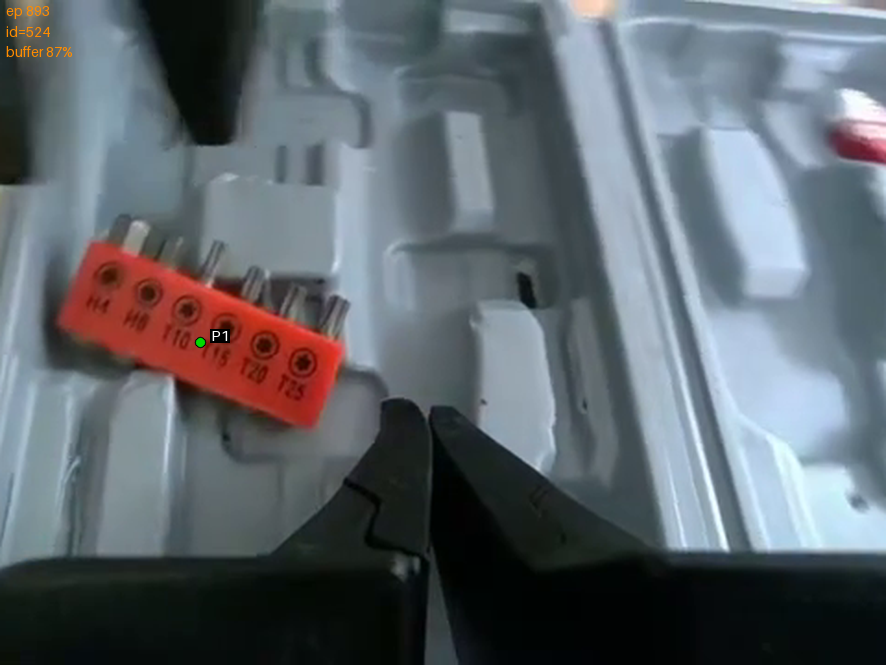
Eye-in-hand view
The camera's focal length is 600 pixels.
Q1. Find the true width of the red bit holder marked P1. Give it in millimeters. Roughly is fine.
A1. Approximately 19 mm.

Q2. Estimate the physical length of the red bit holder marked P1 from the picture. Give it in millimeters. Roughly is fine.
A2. Roughly 54 mm at its longest.

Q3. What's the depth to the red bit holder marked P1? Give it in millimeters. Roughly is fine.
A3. 115 mm or so.

